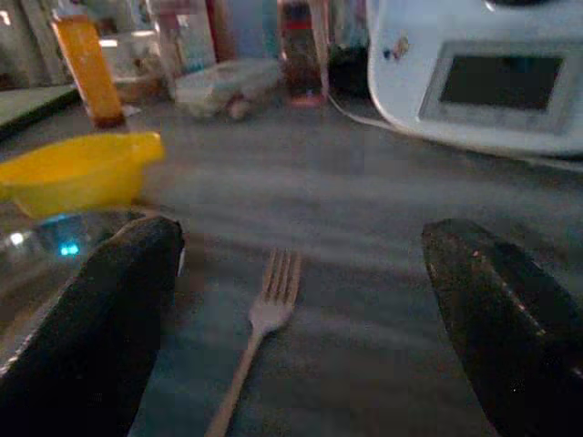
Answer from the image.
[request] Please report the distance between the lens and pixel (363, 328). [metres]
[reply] The camera is 0.180 metres from pixel (363, 328).
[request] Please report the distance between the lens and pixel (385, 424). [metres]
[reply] The camera is 0.139 metres from pixel (385, 424).
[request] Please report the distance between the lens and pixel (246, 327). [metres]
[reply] The camera is 0.188 metres from pixel (246, 327).
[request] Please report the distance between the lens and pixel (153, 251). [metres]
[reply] The camera is 0.079 metres from pixel (153, 251).
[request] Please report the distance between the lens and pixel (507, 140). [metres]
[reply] The camera is 0.317 metres from pixel (507, 140).
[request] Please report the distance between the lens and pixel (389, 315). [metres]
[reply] The camera is 0.185 metres from pixel (389, 315).
